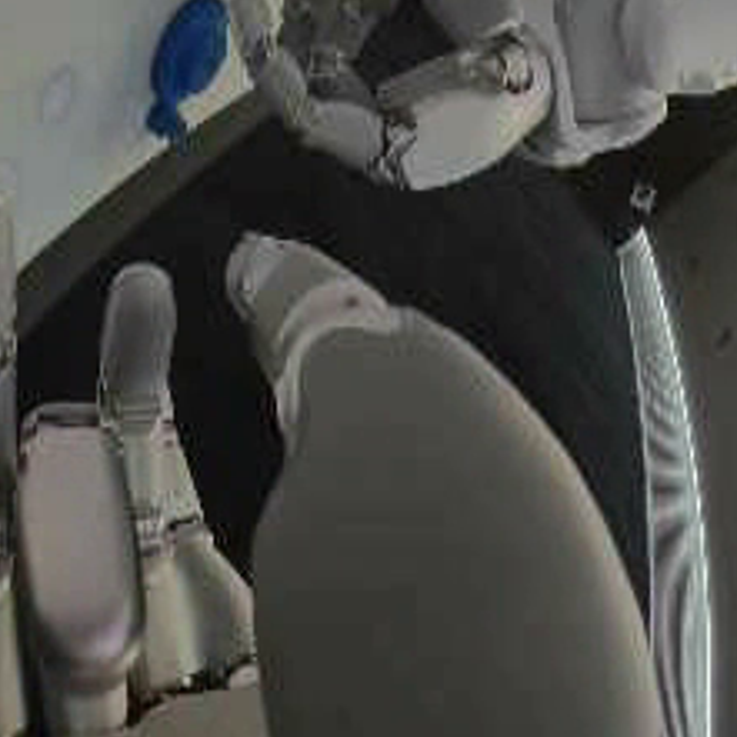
What distance is the surface at (161,15) from the camera at? Use cm. Tell me briefly.

Maybe 19.2cm.

Tell me the distance between the camera and the surface at (38,18). Use cm. Tell me briefly.

Roughly 11.5cm.

How far are the surface at (35,325) and the surface at (48,158) from each other? Use cm. Tell me briefly.

Roughly 13.5cm in a straight line.

please estimate depth for the surface at (35,325)
Use cm. Answer in a sentence.

It's roughly 26.2cm from the lens.

what is distance of the surface at (48,158) to the camera
Use cm. Answer in a sentence.

It's roughly 17.4cm from the lens.

the surface at (8,71) or the surface at (105,61) nearer to camera
Tell me briefly.

Should be the surface at (8,71).

